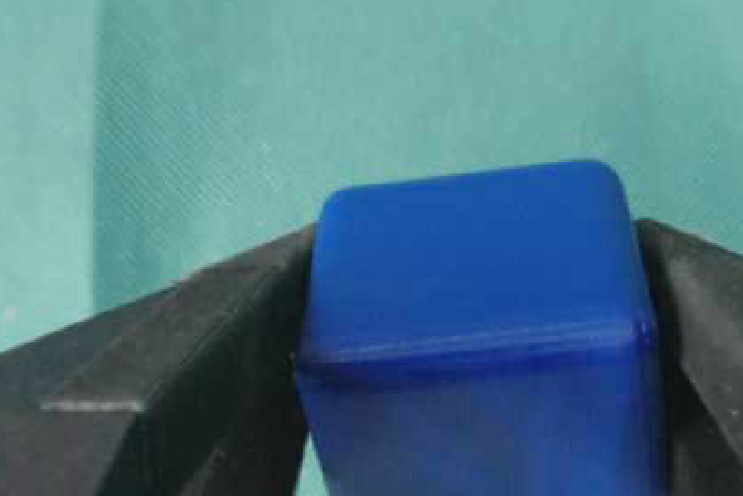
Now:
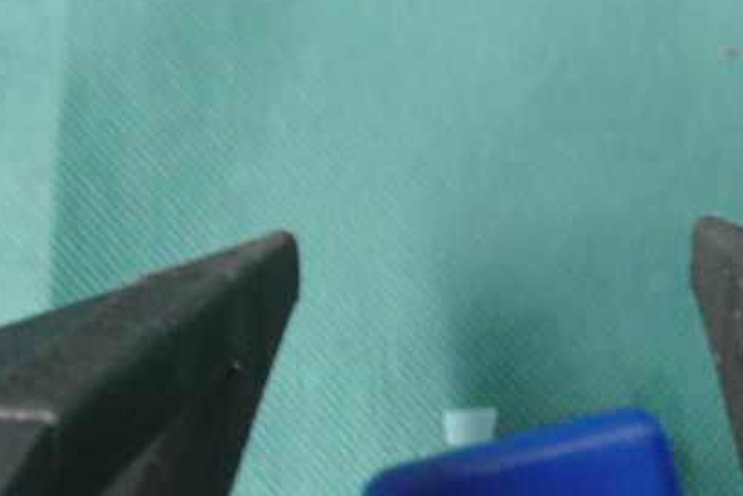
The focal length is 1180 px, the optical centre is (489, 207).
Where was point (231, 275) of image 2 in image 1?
on the gripper
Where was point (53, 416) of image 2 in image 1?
on the gripper
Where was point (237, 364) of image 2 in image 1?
on the gripper
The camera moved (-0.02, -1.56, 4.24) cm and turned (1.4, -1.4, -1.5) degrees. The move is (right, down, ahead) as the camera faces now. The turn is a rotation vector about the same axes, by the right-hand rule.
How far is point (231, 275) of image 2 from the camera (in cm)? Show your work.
Same point in image 1: it moves with the camera, so can't triangulate
Depth ~ 13.2 cm
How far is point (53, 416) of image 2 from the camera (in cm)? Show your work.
Same point in image 1: it moves with the camera, so can't triangulate
Depth ~ 8.8 cm
